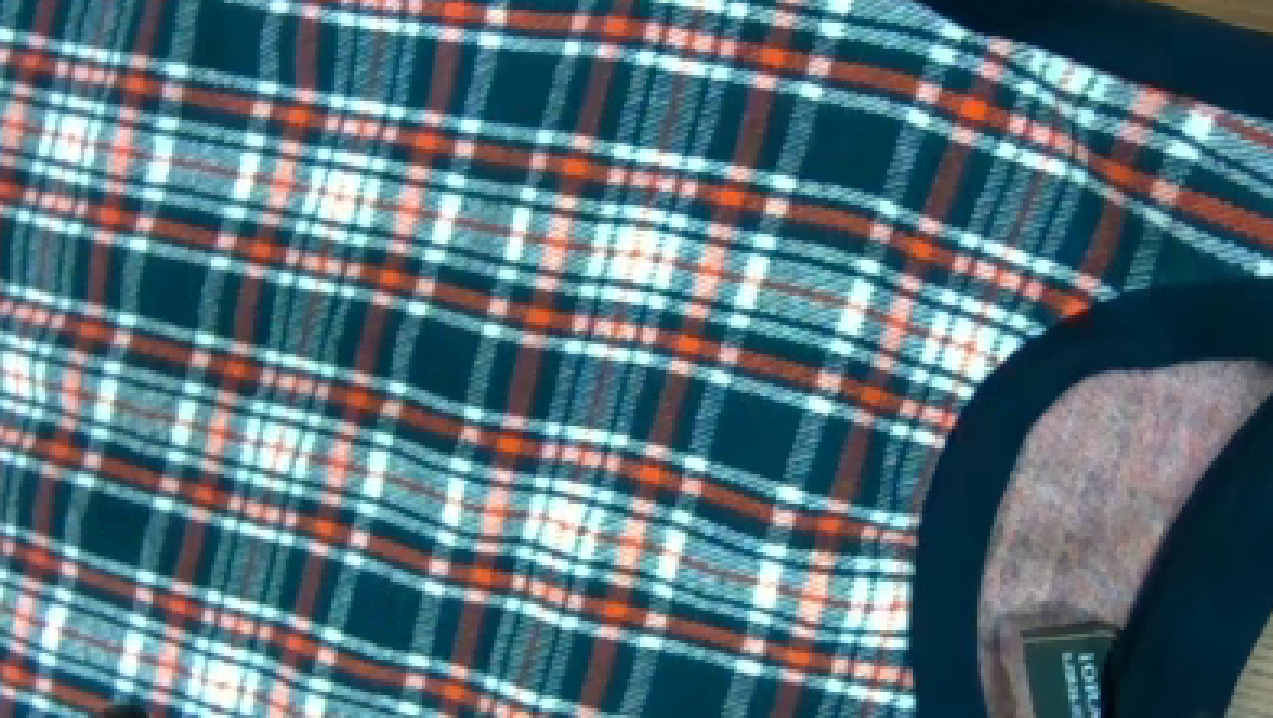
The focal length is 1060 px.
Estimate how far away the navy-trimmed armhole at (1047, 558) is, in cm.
24.1
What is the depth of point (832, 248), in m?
0.259
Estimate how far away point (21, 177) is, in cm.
30.7
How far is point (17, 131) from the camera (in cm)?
30.6
